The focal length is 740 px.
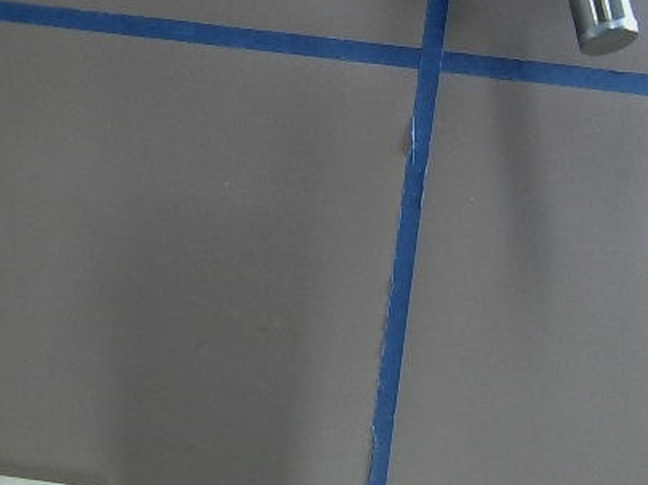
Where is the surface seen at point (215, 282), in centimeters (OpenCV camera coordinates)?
(-5.3, 2.0, 36.5)

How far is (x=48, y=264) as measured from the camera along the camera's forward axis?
372mm

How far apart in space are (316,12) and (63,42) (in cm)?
12.6

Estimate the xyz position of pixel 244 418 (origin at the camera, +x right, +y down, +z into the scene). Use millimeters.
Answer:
(-39, 86, 361)

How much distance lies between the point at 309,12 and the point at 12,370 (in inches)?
9.00

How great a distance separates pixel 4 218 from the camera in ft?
1.228

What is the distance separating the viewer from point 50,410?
368 mm

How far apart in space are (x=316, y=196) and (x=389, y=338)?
0.256 feet

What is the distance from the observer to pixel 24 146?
14.76 inches

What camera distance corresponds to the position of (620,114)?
35.2cm

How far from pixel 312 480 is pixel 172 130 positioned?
0.184 m

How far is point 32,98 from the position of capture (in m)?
0.376

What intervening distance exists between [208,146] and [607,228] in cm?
19.8

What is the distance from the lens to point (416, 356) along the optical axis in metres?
0.355

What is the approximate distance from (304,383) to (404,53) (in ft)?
0.550

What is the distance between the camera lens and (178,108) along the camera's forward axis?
1.212ft

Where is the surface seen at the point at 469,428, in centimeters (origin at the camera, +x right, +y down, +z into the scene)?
(7.0, 8.9, 35.2)

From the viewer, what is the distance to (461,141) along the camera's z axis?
0.358 m
